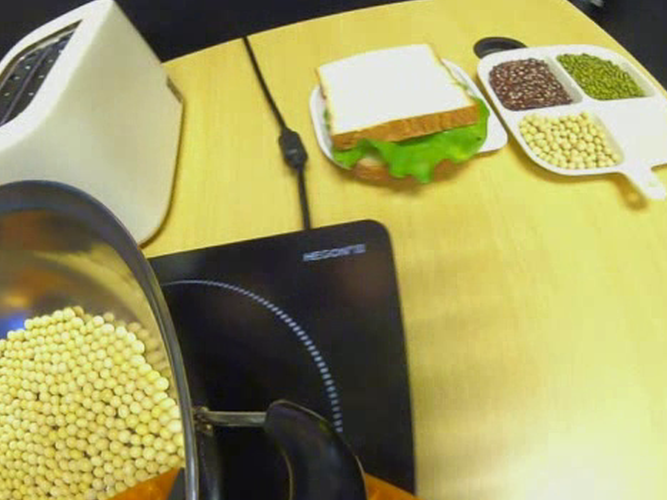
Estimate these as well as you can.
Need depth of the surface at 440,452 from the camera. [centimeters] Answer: 22.1cm
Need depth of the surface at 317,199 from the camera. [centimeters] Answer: 34.0cm
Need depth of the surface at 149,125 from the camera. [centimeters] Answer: 35.8cm
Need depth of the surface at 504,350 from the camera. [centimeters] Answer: 24.6cm
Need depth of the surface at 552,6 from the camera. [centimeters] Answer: 42.1cm
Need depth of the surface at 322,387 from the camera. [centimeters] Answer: 21.5cm
